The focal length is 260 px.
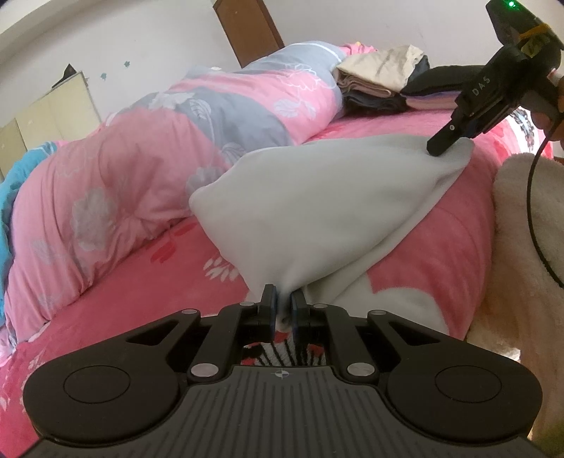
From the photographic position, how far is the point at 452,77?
0.391 m

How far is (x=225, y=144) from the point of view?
1.534ft

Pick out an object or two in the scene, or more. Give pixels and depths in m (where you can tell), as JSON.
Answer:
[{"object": "pale grey-white garment", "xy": [317, 211], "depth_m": 0.189}, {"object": "cream fluffy sleeve", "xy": [521, 254]}, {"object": "pink bed sheet", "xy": [140, 288], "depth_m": 0.298}]

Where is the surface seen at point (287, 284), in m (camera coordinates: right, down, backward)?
(0.004, 0.033, -0.153)

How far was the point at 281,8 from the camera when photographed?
1664 millimetres

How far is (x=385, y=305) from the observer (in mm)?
146

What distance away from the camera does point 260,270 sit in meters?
0.174

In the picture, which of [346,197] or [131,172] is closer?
[346,197]

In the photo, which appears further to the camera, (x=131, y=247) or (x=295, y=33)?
(x=295, y=33)

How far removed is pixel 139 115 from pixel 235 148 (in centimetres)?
20.6

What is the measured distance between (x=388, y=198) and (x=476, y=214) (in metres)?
0.088

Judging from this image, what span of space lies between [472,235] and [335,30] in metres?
1.946

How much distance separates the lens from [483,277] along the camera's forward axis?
0.161 metres

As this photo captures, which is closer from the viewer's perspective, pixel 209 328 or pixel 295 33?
pixel 209 328

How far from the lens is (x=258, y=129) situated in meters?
0.491

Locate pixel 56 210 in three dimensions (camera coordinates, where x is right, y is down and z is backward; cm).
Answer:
(-36.4, -3.0, -30.9)

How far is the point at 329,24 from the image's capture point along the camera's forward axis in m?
1.458
